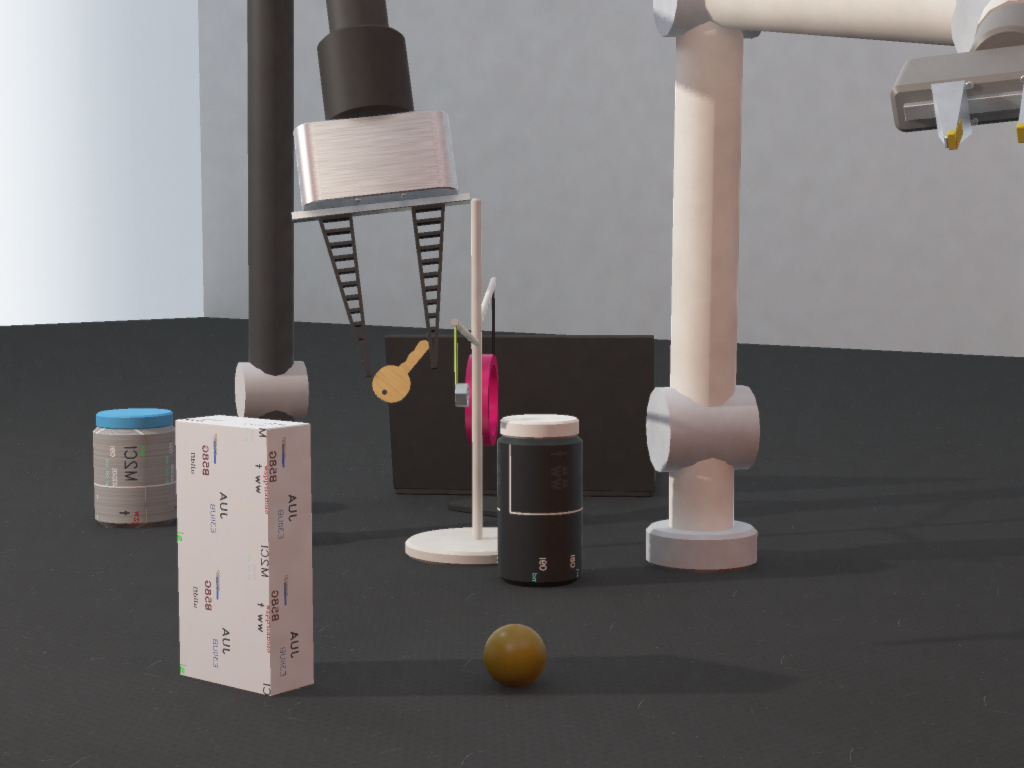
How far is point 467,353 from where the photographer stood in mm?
1959

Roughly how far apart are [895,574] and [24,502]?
1.018 meters

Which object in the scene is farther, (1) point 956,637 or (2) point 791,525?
(2) point 791,525

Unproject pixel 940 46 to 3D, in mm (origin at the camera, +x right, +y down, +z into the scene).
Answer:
(1121, -883, 4431)

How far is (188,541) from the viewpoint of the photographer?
1173 mm

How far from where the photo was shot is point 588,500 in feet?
6.493

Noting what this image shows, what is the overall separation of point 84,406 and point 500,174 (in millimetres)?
2658

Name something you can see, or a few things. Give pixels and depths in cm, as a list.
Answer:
- ball (514, 655): 113.4 cm
- box (245, 552): 113.8 cm

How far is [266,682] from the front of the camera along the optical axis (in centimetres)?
113.4

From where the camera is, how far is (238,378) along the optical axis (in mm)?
1696

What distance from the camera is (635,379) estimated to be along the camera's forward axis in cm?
195.1

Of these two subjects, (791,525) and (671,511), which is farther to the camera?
(791,525)

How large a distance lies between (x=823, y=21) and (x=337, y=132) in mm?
416

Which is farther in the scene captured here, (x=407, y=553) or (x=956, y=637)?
(x=407, y=553)

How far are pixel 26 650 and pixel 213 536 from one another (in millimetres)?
213

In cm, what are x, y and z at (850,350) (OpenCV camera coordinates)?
(92.0, -9.1, 460.5)

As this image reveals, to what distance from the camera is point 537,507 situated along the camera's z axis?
1.473 metres

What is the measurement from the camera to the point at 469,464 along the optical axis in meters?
2.007
